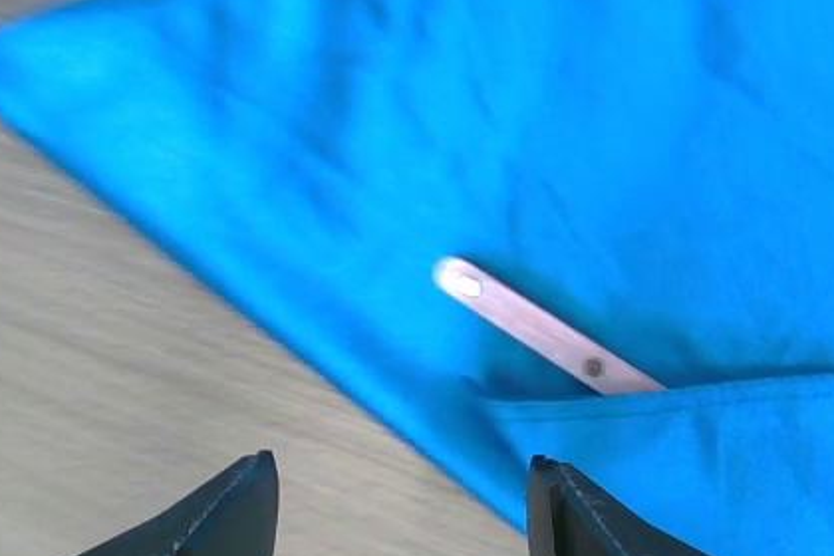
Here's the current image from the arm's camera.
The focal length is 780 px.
Along the gripper's pointing direction, how far is the fingertip plane from the blue napkin seen at x=747, y=143? [inches]
About 4.5 inches

You're trying to reach the blue napkin seen at x=747, y=143. Move left or right?
Right

